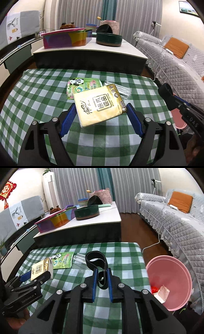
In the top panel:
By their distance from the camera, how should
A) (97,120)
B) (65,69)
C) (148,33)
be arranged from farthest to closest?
(148,33) > (65,69) > (97,120)

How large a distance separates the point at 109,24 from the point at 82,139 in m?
0.895

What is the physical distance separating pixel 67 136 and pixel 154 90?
354mm

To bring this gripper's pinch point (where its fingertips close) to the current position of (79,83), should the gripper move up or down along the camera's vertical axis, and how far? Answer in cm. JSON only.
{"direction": "up", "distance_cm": 3.5}

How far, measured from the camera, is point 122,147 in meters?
0.131

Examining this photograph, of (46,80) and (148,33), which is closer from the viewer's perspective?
(46,80)

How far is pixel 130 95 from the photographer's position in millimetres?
257

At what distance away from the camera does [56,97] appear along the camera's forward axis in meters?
0.218

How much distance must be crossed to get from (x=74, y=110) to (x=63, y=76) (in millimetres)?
243

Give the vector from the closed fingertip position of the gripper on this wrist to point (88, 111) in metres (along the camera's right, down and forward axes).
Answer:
(-0.018, 0.003, -0.031)

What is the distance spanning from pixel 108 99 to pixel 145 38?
1786 millimetres

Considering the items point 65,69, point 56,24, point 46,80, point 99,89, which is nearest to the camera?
point 99,89

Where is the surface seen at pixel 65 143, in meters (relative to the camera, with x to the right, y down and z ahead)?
(-0.083, 0.135, 0.124)

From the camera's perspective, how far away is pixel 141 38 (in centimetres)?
129.0

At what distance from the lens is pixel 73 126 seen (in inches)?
6.37

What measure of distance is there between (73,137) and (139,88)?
280mm

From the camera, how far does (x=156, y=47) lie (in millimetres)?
839

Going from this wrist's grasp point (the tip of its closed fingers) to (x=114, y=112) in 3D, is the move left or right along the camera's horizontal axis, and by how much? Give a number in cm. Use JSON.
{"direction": "right", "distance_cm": 1.8}

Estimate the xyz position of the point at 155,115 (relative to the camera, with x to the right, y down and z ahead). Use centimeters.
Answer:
(17.1, 10.5, 19.5)

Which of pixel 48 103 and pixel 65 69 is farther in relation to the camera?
pixel 65 69

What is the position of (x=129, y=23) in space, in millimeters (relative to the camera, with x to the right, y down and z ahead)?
(701, -1558, 1519)

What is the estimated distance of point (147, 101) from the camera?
0.785ft

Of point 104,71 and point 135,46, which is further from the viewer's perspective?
point 135,46

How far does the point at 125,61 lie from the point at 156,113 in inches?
9.41

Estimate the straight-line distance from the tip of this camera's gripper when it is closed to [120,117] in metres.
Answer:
0.099

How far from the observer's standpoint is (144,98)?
25.2 cm

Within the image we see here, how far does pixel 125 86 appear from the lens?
0.290 m
